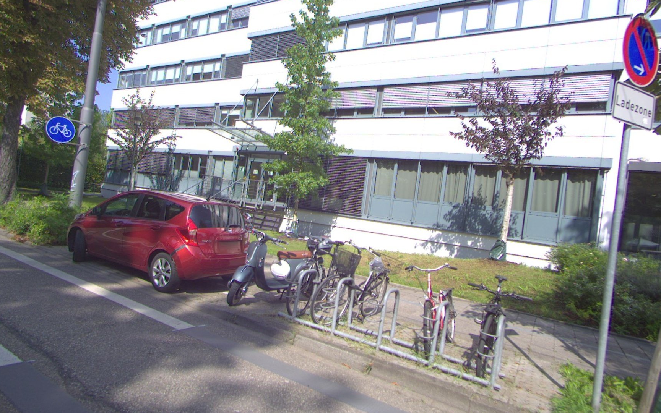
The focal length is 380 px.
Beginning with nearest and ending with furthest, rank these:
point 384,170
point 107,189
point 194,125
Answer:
point 384,170
point 194,125
point 107,189

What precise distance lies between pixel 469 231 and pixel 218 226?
36.0ft

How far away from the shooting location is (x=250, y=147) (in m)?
20.1

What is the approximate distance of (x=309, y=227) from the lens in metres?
18.0

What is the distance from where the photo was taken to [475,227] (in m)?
14.4

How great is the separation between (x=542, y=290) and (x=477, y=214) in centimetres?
601

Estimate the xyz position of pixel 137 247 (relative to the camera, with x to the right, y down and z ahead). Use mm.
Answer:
(-3155, 641, 6085)

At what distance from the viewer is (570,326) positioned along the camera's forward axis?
715cm

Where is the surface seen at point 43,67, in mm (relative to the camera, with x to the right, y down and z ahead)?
(-8492, -3942, 10970)

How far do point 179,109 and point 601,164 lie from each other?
955 inches

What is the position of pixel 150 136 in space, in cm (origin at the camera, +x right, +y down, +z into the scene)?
(-1098, -412, 2280)

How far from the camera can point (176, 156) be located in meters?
26.4

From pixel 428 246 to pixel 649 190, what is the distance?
9954mm

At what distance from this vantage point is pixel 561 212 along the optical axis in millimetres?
12997

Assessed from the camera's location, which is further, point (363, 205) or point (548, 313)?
point (363, 205)

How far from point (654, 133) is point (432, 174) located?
11.8m

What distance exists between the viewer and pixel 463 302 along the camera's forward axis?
8.11 metres

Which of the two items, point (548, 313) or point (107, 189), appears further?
point (107, 189)

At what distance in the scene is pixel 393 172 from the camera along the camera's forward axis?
1630 centimetres

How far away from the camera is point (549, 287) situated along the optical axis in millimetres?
8703

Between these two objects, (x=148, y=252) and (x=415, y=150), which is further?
(x=415, y=150)

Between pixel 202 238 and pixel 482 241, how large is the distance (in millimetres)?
11241

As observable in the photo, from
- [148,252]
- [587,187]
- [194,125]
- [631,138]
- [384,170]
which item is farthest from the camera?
[194,125]
